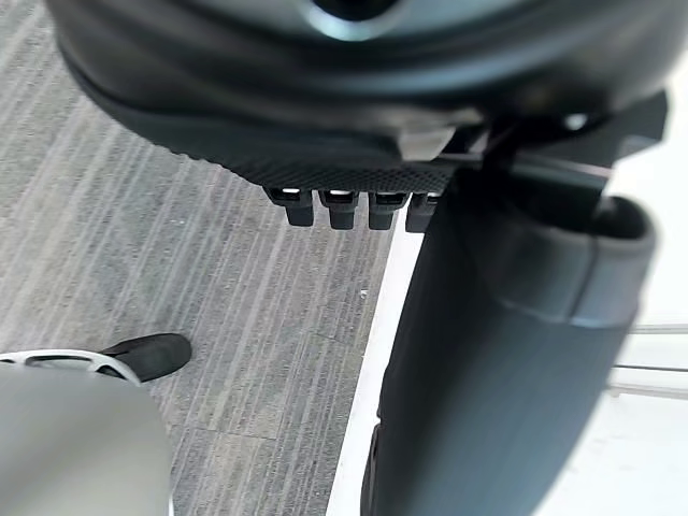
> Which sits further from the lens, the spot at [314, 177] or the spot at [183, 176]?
The spot at [183, 176].
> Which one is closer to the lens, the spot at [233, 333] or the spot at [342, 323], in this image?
The spot at [233, 333].
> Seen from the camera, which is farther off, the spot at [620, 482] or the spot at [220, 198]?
The spot at [220, 198].
